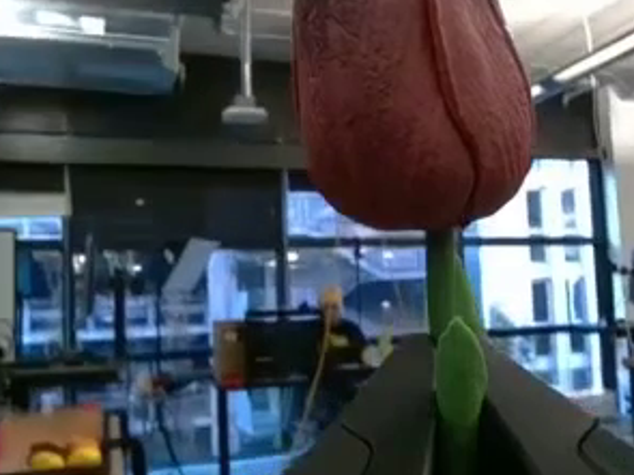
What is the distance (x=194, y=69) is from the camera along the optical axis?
4.67 metres

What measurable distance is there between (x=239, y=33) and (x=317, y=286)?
5.578 feet

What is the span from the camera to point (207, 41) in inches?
178.48

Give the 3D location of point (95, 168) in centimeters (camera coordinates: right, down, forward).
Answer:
(-139.2, -43.7, 458.0)

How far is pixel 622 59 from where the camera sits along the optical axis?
3271 mm

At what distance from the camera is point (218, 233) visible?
4629mm

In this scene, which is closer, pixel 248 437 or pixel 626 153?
pixel 248 437

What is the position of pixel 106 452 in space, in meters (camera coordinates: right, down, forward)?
(-0.469, 0.485, 1.604)

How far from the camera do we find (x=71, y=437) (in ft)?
5.65

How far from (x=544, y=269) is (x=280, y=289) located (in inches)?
76.41

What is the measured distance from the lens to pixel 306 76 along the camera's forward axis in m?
0.10

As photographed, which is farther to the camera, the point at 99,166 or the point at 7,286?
the point at 99,166

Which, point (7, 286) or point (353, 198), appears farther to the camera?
point (7, 286)

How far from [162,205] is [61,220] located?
609mm

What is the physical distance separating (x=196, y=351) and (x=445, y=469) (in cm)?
419.0

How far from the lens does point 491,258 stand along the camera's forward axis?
496.1 cm

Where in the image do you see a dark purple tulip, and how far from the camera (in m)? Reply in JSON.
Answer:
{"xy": [411, 65], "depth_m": 0.096}

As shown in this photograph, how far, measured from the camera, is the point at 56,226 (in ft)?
14.63
